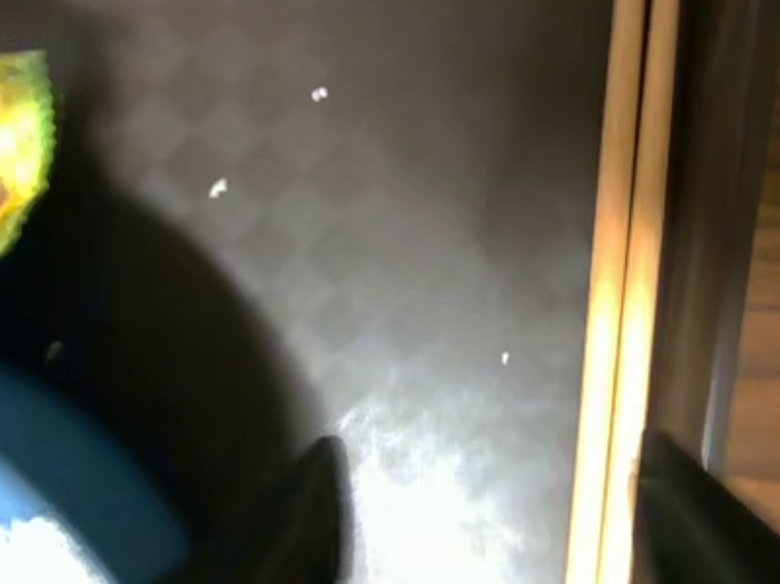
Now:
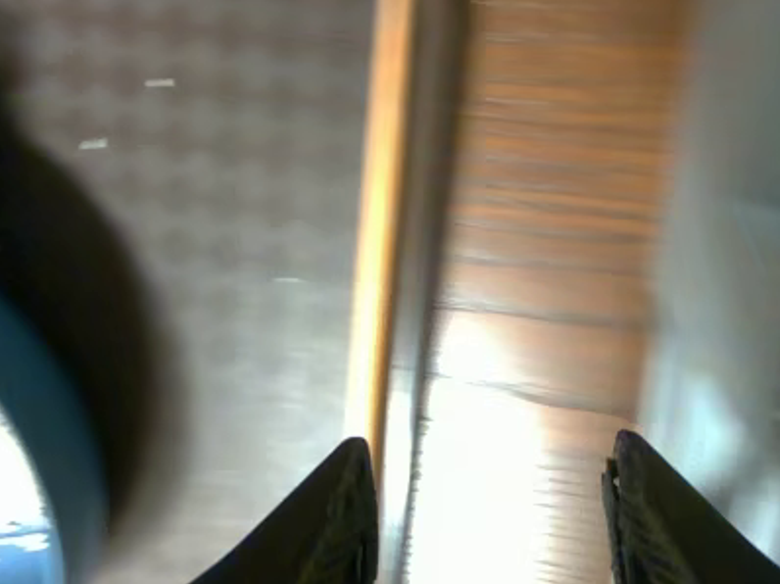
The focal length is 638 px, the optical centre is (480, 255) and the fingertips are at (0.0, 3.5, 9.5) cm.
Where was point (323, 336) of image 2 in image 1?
[537, 459]
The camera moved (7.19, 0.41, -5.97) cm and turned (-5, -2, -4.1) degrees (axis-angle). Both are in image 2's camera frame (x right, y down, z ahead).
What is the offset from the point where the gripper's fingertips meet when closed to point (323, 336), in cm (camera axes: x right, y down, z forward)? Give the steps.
In image 1: (537, 459)
Lens distortion: small
Without the rotation = (537, 459) rotated by (5, 2, 4.1) degrees = (545, 404)
Parallax in x = 545 - 323 = 222 px
Pixels from centre = 545 - 480 = 65 px
Depth = (focal length · move right - pixels from centre · move ahead) / parallax = (638 · 7.19 - 65 · (-5.97)) / 222 = (4587.22 - (-388.05)) / 222 = 4975.27 / 222 = 22.4 cm
Right of the camera = (x - centre x) · depth / focal length = (323 - 480) · 22.4 / 638 = -5.5 cm
Down from the camera = (y - centre y) · depth / focal length = (336 - 255) · 22.4 / 638 = 2.8 cm
From the fingertips = (right, down, depth) - fingertips = (-5.5, 2.8, 22.4) - (0.0, 3.5, 9.5) = (-5.5, -0.7, 12.9) cm
Between the fingers? no
